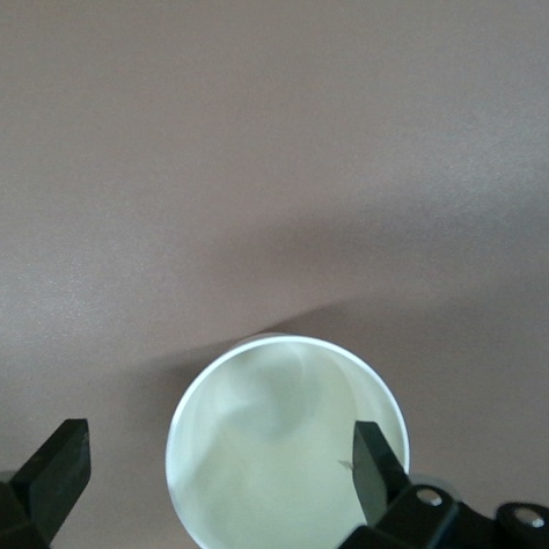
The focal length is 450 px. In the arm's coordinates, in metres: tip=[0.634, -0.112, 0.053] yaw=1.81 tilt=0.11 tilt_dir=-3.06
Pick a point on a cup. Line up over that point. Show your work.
Cup: pixel (260, 449)
Spot straight below the gripper: (226, 407)
Error right in the picture ≈ 0.015 m
Error up in the picture ≈ -0.018 m
Picture right, in the arm's axes = (cos(yaw), sin(yaw)) = (cos(1.81), sin(1.81)) = (-0.237, 0.972)
Picture up, in the arm's axes = (-sin(yaw), cos(yaw)) = (-0.972, -0.237)
Move = error right × picture right + error up × picture up = 0.015 × (-0.237, 0.972) + (-0.018) × (-0.972, -0.237) = (0.014, 0.019) m
Goal = tip + move = (0.634, -0.112) + (0.014, 0.019) = (0.648, -0.093) m
Length of the move = √(0.014² + 0.019²) = 0.024 m
Lined up before moving (within 0.02 m)? 0.024 ≥ 0.02, so no
